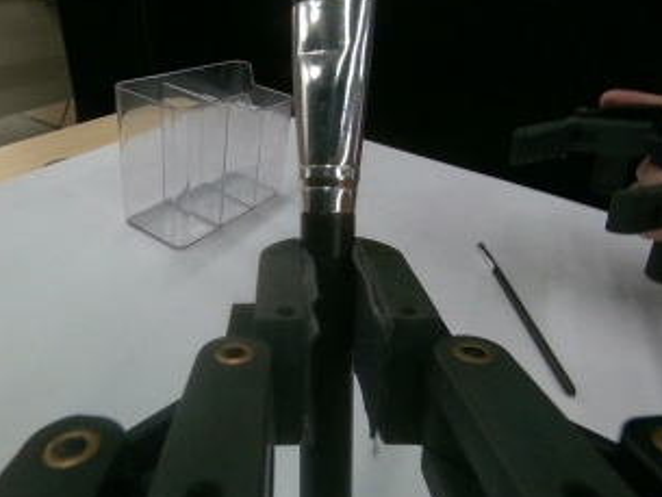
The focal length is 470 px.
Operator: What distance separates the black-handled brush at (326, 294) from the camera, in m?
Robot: 0.088
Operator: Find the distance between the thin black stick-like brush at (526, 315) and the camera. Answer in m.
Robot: 0.326
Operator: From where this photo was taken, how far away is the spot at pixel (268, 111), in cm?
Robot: 33.5
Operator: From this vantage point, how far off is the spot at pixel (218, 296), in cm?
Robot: 28.5
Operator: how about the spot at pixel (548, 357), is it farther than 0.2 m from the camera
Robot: yes
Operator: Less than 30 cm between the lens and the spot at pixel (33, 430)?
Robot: yes
